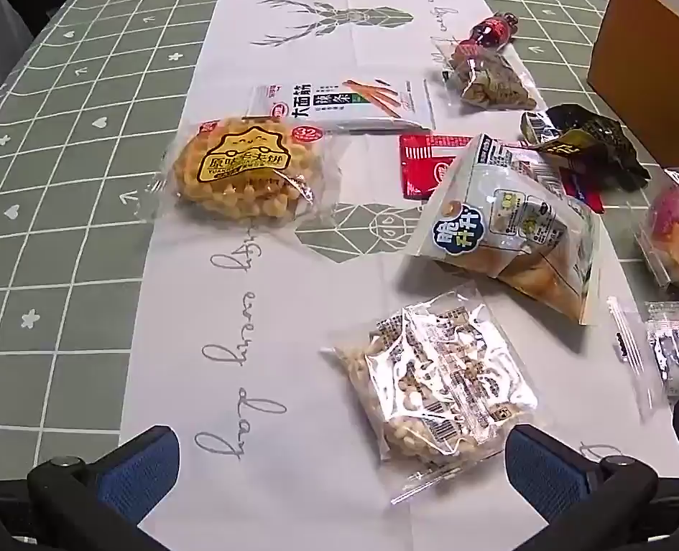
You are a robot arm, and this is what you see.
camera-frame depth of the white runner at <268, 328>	11.4 in.
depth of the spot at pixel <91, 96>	16.9 in.
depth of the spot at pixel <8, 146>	15.7 in.
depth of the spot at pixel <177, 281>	12.1 in.
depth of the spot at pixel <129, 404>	10.3 in.
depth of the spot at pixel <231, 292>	11.9 in.
